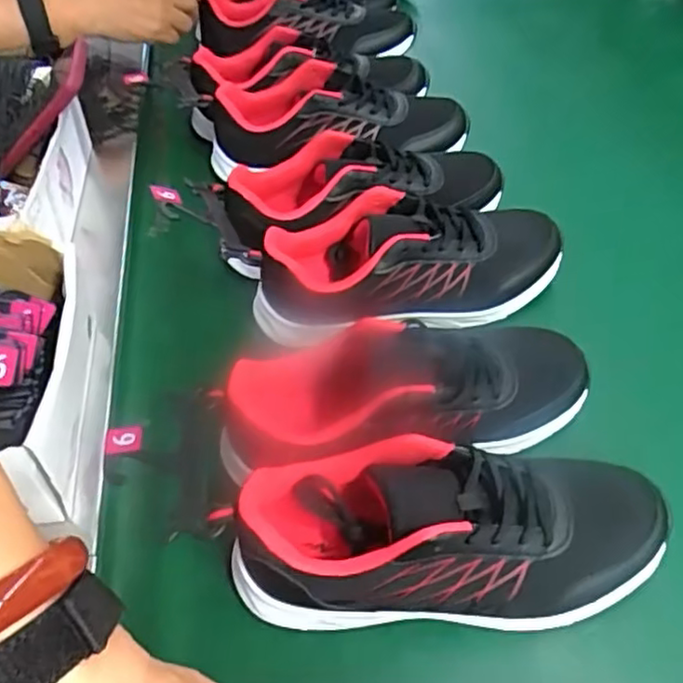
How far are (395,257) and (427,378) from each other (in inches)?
4.81

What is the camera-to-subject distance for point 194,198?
0.54 m

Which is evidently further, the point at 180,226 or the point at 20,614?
the point at 180,226

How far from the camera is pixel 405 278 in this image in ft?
1.71

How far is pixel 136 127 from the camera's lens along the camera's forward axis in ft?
2.47

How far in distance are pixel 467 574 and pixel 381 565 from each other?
51mm

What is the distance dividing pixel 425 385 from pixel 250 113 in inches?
16.29

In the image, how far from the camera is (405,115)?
0.68 m

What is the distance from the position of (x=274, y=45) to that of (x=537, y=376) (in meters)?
0.46

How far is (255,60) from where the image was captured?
72.2cm

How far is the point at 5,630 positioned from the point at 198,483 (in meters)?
0.19

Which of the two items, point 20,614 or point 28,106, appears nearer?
point 20,614

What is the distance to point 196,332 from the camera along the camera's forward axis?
0.66 metres

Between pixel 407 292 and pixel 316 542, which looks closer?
pixel 316 542

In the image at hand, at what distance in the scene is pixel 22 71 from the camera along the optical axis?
2.041ft

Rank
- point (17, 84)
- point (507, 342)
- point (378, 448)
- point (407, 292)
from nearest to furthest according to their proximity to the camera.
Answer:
point (378, 448) → point (507, 342) → point (407, 292) → point (17, 84)

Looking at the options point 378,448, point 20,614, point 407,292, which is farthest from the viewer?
point 407,292

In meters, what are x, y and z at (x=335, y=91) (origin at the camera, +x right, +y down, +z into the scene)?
(-0.006, -0.246, 0.653)

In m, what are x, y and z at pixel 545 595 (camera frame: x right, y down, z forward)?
(0.118, 0.147, 0.382)

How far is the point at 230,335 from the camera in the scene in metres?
0.65

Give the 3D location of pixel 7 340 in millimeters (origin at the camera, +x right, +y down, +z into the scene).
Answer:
(-203, -1, 404)

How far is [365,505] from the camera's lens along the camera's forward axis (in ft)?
1.39
